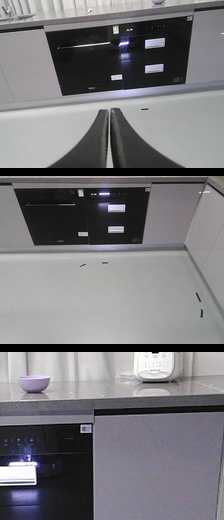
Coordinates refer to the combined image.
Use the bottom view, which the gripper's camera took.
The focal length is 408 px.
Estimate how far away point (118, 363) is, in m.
2.00
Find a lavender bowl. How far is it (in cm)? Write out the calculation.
Position in the image: (33, 383)
Endpoints: (19, 384), (48, 384)
Size in the image = 48 - 19 = 29 px
True size ~ 11.4 cm
Distance = focal length * true size / size in the image = 408 * 11.4 / 29 = 160.4 cm
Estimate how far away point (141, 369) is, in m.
1.75
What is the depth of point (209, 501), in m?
1.53
